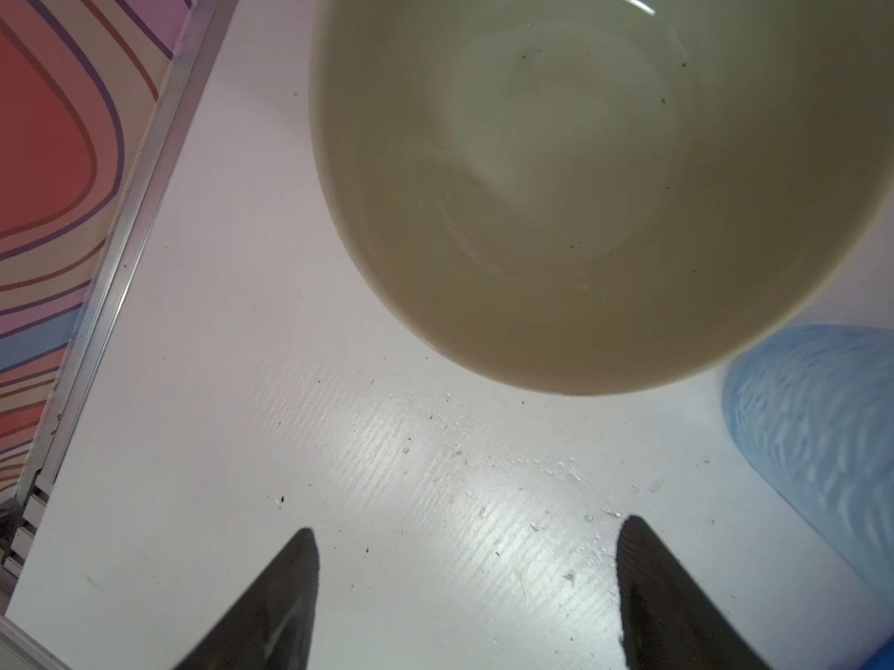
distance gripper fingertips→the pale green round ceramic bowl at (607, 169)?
Approximately 15.4 cm

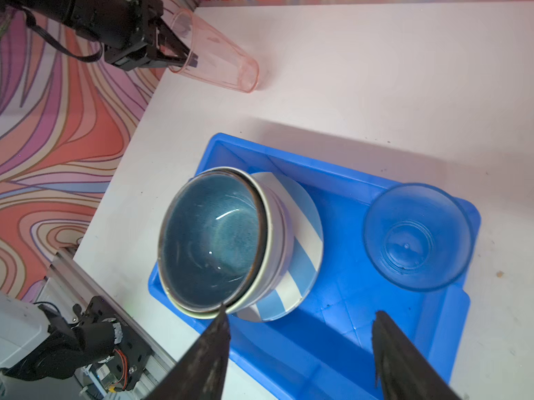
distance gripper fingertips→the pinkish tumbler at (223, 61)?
Approximately 42.7 cm

